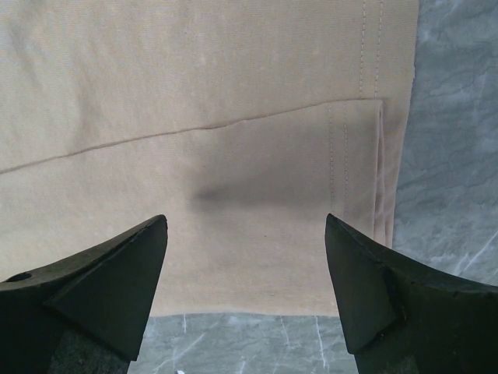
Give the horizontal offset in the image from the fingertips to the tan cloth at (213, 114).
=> 16 millimetres left
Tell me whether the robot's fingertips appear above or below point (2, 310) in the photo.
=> above
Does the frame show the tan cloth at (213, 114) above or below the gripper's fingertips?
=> above
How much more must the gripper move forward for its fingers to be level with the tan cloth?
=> 43 millimetres
